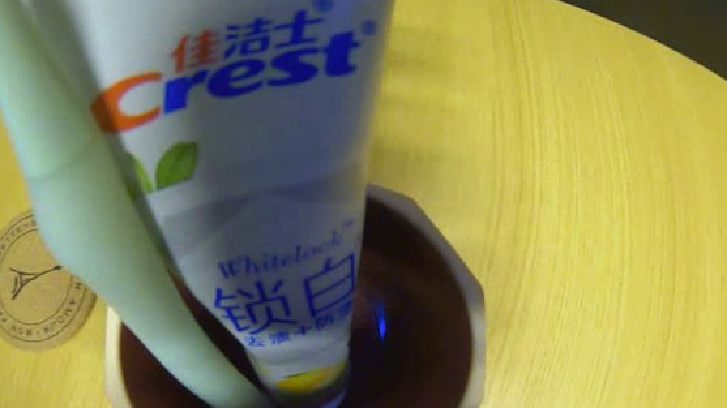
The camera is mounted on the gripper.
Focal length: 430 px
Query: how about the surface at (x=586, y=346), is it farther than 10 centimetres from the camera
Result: yes
